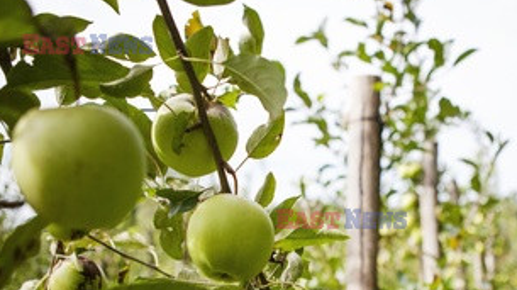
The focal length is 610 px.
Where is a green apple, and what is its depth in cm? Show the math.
Pixel: (78, 165)
Endpoints: (12, 134), (141, 192)
Size in the image = sqrt((141 - 12)^2 + (192 - 134)^2) = 141 px
Physical size ≈ 7.3 cm
Distance = focal length * physical size / size in the image = 610 * 7.3 / 141 = 31.6 cm
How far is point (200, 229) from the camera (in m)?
0.41
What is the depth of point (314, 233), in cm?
51.9
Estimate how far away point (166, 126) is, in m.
0.47
